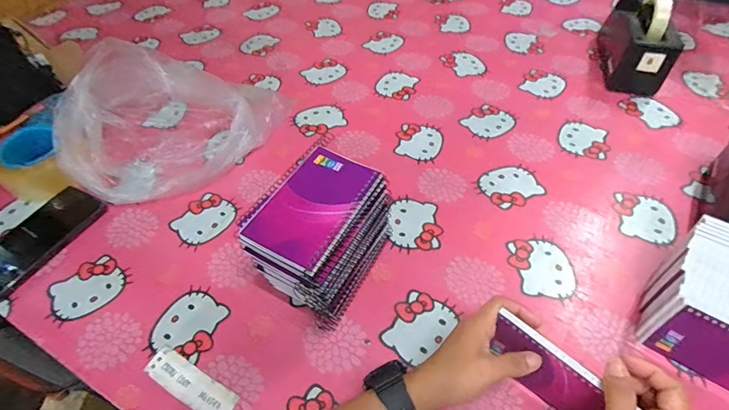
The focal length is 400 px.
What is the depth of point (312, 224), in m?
0.40
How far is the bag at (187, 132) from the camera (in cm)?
61.3
